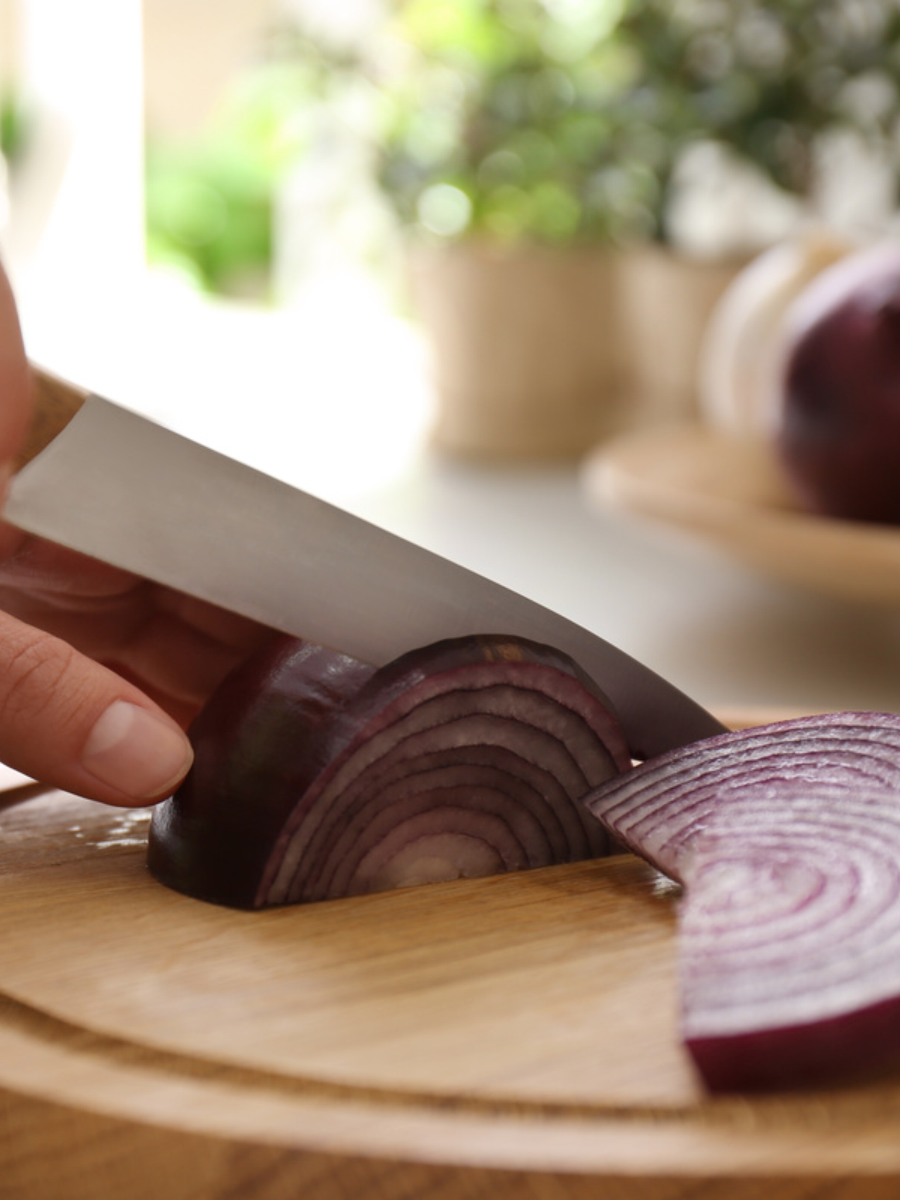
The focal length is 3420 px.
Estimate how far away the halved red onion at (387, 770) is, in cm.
56.6
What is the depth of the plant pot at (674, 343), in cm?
123.0
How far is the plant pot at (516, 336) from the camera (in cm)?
129.1
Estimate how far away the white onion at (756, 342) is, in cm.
98.5
